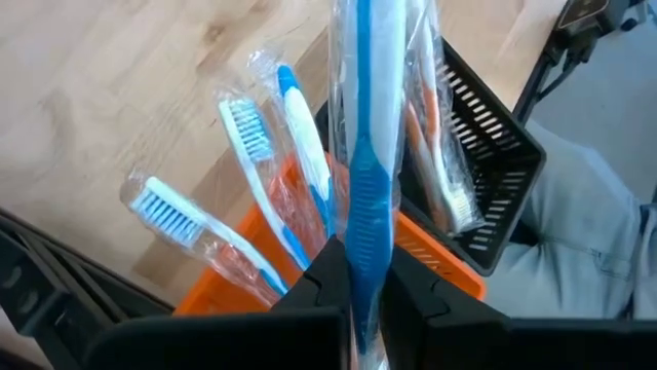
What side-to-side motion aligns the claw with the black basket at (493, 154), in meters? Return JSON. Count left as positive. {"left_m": -0.121}
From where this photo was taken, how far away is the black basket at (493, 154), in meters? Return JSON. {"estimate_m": 0.268}
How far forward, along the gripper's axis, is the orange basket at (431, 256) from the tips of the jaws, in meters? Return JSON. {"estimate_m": 0.082}
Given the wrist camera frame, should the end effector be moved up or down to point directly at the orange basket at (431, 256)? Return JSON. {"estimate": "down"}
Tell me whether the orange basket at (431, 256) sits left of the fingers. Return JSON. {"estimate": false}
